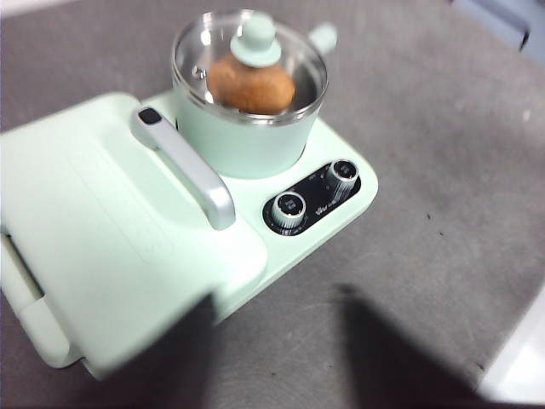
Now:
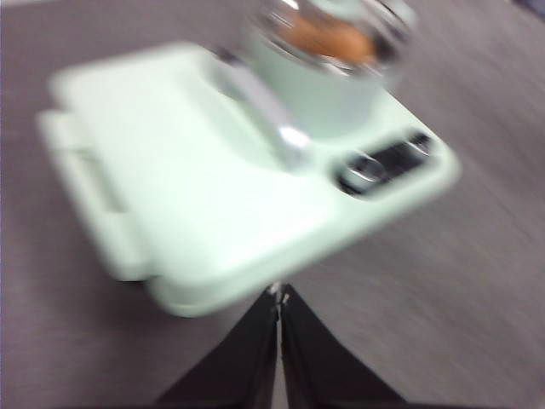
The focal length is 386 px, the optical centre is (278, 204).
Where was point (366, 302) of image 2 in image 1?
[306, 332]
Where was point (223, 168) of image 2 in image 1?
[151, 232]
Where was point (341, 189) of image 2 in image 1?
[273, 229]
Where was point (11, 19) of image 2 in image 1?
out of view
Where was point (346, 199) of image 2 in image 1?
[278, 239]
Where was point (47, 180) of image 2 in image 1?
out of view
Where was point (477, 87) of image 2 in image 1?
[401, 92]
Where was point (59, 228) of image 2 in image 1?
out of view
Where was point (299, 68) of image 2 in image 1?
[218, 121]
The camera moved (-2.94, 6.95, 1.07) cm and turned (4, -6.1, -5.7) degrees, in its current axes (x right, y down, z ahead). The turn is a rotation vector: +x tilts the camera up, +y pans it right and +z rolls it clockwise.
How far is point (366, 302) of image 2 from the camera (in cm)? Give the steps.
Same point in image 1: (306, 332)
Lens distortion: small
With the camera's turn undone = (306, 332) rotated by (-4, 6.1, 5.7) degrees = (334, 369)
Parallax in y = 369 - 302 = 67 px
Pixels from centre = 369 - 204 = 165 px
Depth = (focal length * move down - pixels from centre * move ahead) / parallax = (386 * 6.95 - 165 * 1.07) / 67 = (2682.7 - 176.55) / 67 = 2506.15 / 67 = 37.4 cm
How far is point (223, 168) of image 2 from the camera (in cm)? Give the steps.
Same point in image 1: (151, 232)
Lens distortion: small
With the camera's turn undone = (151, 232) rotated by (-4, 6.1, 5.7) degrees = (191, 248)
Parallax in y = 248 - 168 = 80 px
Pixels from centre = 248 - 204 = 44 px
Depth = (focal length * move down - pixels from centre * move ahead) / parallax = (386 * 6.95 - 44 * 1.07) / 80 = (2682.7 - 47.08) / 80 = 2635.62 / 80 = 32.9 cm
